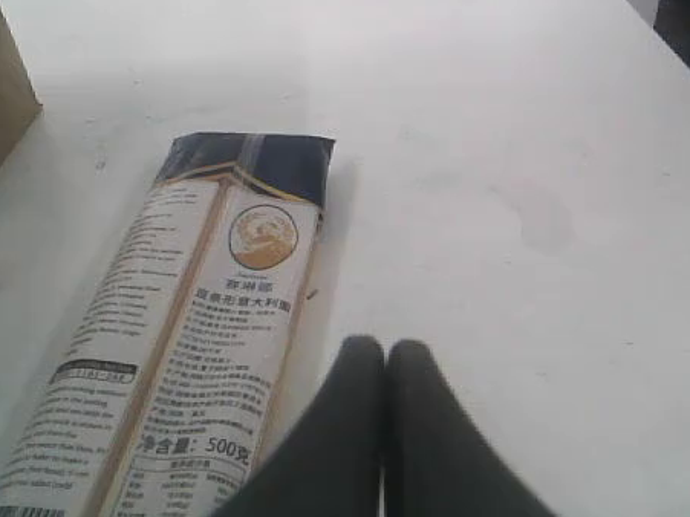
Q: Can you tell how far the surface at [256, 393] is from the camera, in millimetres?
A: 283 mm
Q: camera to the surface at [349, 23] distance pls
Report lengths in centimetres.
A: 56.1 cm
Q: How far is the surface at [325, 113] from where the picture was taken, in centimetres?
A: 46.5 cm
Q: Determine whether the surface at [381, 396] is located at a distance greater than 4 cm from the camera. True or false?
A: True
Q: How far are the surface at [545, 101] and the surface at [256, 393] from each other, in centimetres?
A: 27.7 cm
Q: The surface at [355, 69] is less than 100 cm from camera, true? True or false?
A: True
